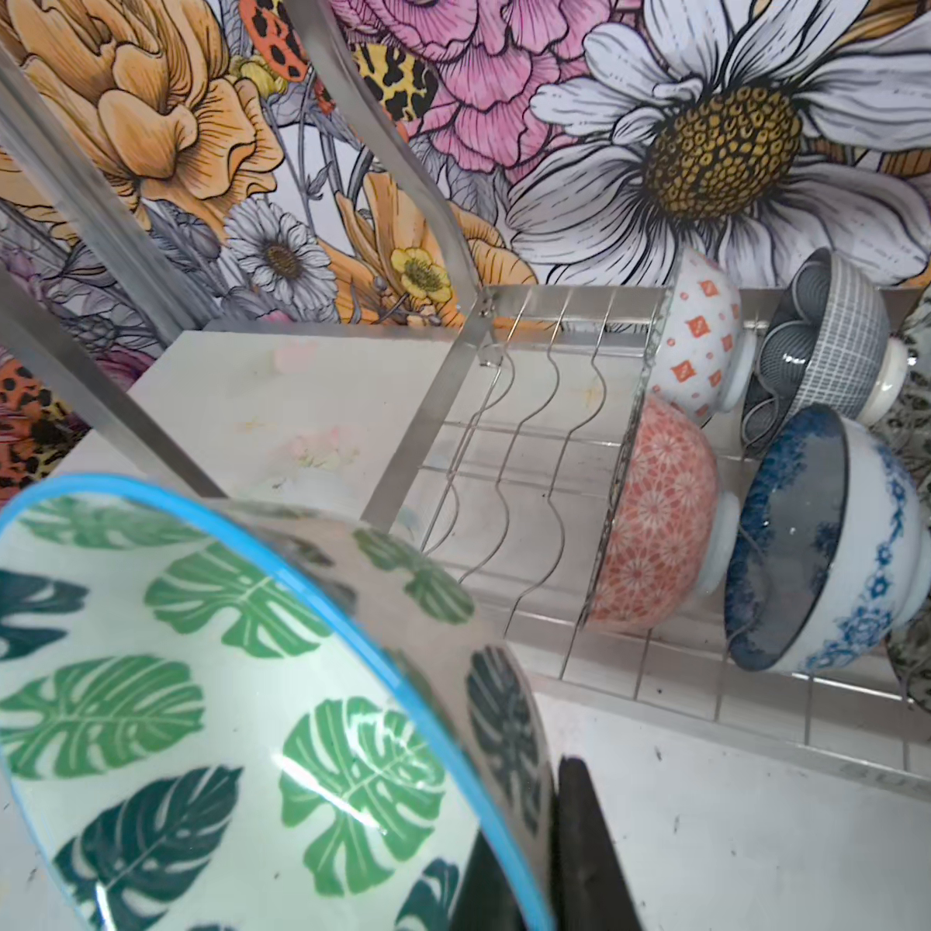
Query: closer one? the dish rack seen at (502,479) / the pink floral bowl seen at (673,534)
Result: The pink floral bowl
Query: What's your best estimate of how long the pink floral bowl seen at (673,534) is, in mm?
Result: About 87mm
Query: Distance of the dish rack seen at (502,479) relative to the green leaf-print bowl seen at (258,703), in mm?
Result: About 278mm
